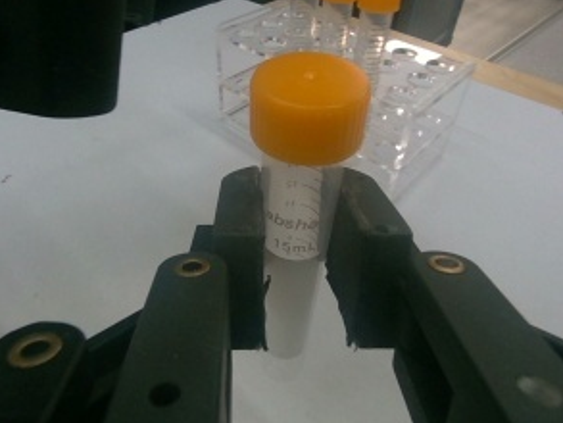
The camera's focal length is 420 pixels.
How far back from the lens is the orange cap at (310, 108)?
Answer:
5.8 centimeters
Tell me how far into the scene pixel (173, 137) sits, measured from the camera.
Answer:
31.4 centimeters
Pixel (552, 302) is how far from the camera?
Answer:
22.7 centimeters
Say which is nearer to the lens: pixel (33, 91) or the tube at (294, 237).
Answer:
pixel (33, 91)
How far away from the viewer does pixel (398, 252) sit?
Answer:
7.7 centimeters
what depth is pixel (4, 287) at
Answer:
21.2 centimeters
